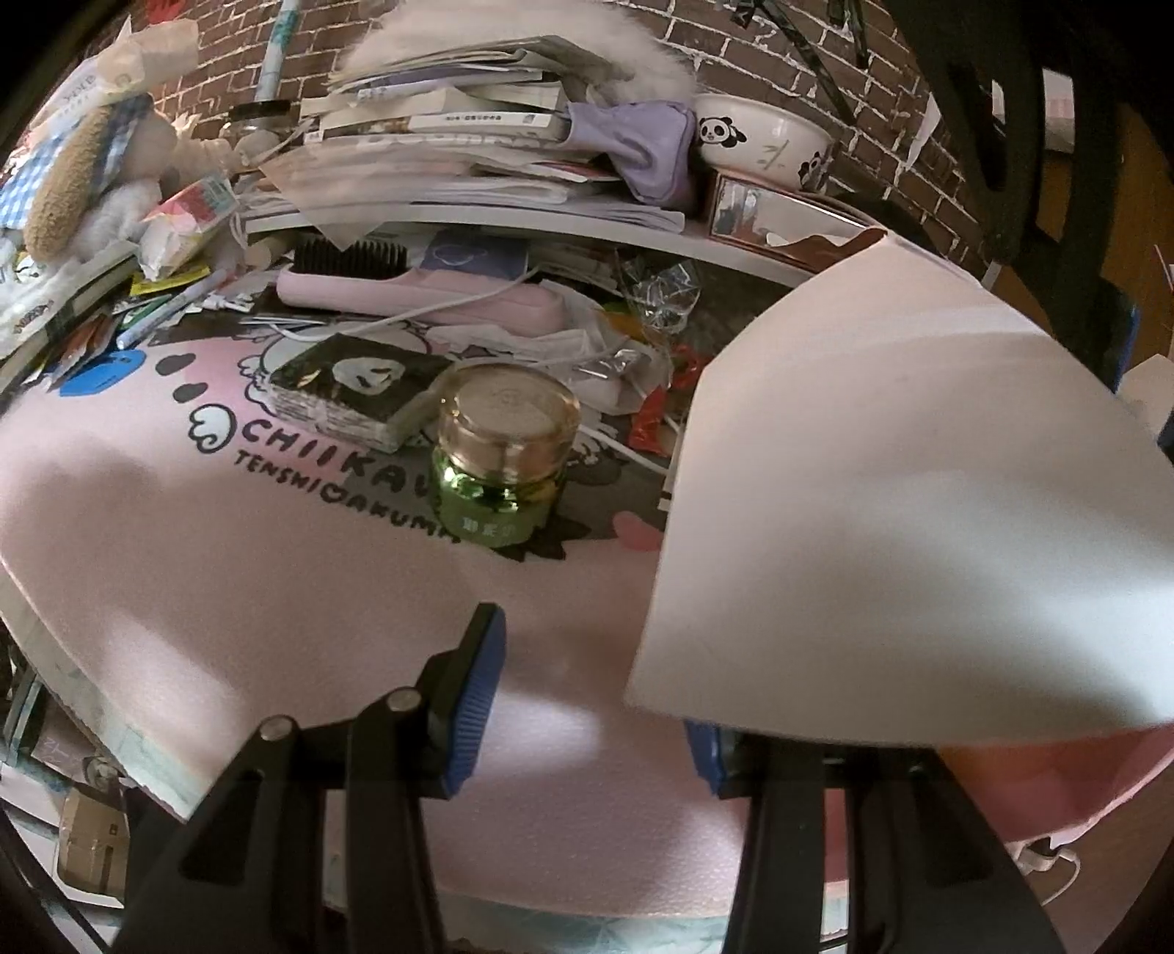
What are the camera-frame x, y, z coordinates of the jar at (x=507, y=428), in inches? The axes are x right, y down, z forward. [-0.9, -0.8, 5.0]
